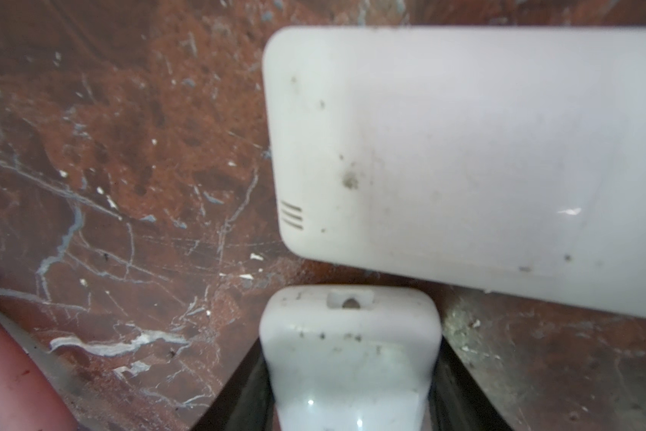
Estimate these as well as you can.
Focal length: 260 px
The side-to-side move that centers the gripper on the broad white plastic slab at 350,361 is 0.1 centimeters left.
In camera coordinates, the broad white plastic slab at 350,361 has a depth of 7.6 centimeters.
